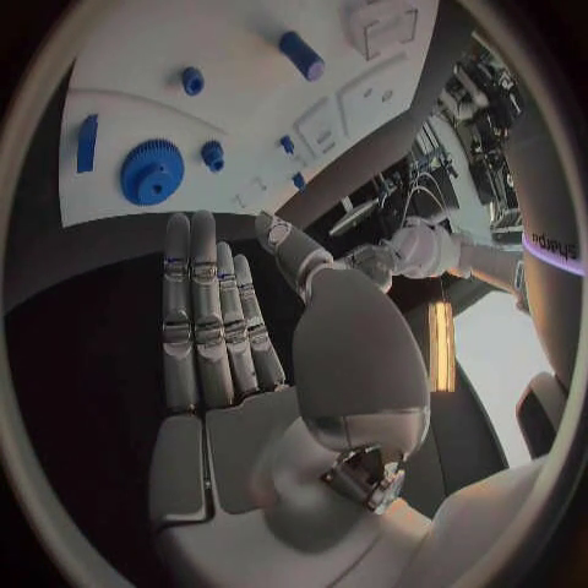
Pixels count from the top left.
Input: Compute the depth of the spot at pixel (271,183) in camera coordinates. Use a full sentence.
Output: Relative to the camera, the spot at pixel (271,183) sits at a depth of 269 millimetres.
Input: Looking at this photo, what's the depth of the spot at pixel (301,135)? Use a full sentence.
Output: The spot at pixel (301,135) sits 187 millimetres from the camera.
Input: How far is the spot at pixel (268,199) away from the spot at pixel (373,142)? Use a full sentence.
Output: The real-world distance between the spot at pixel (268,199) and the spot at pixel (373,142) is approximately 276 millimetres.
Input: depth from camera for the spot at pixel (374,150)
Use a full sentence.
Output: Measured from the camera, the spot at pixel (374,150) is 337 millimetres away.
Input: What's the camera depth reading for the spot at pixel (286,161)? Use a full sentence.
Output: The estimated depth of the spot at pixel (286,161) from the camera is 233 millimetres.
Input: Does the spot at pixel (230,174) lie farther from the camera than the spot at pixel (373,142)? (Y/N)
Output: N.
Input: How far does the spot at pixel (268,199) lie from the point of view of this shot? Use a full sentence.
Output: From the lens, the spot at pixel (268,199) is about 319 millimetres away.
